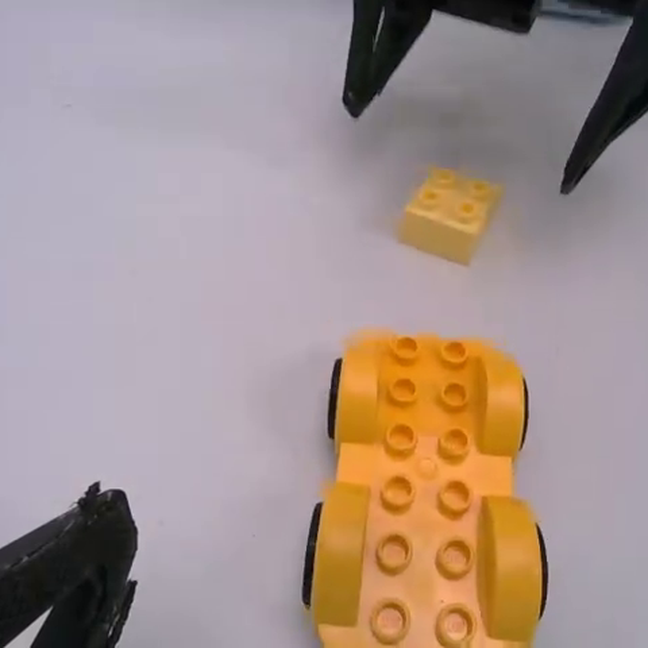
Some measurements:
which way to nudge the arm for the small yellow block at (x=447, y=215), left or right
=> The small yellow block at (x=447, y=215) is positioned to the gripper's right.
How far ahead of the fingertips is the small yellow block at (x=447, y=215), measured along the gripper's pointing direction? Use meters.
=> Projected onto the approach axis, the distance from the fingertips to the small yellow block at (x=447, y=215) comes to 0.150 meters.
